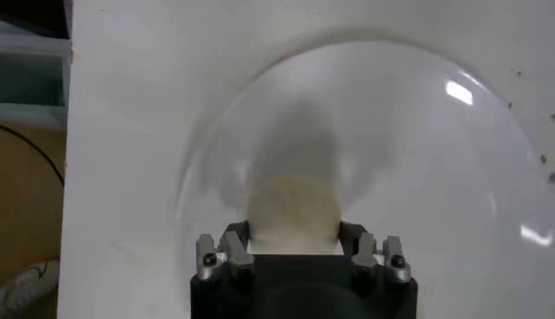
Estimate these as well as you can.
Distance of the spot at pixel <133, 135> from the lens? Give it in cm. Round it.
24 cm
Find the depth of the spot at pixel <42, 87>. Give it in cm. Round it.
73 cm
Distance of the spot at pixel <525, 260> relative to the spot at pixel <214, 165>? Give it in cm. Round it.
30 cm
